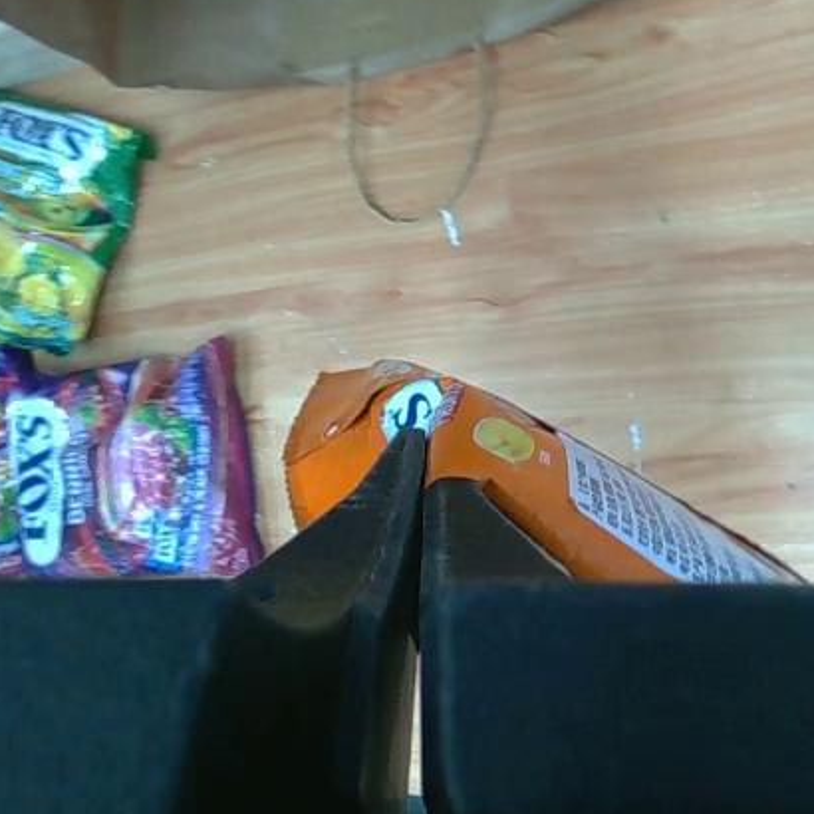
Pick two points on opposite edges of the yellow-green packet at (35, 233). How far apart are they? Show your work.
True size ≈ 14.6 cm
Edge pixels: (4, 341), (72, 111)
Size in the image = sqrt((72 - 4)^2 + (341 - 111)^2) = 240 px
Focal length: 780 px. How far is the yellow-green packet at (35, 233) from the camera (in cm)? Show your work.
Distance = focal length * true size / size in the image = 780 * 14.6 / 240 = 47.5 cm
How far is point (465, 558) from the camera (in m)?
0.08
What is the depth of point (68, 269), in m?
0.45
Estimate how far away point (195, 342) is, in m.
0.45
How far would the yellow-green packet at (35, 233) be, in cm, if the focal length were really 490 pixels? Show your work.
Distance = focal length * true size / size in the image = 490 * 14.6 / 240 = 29.8 cm
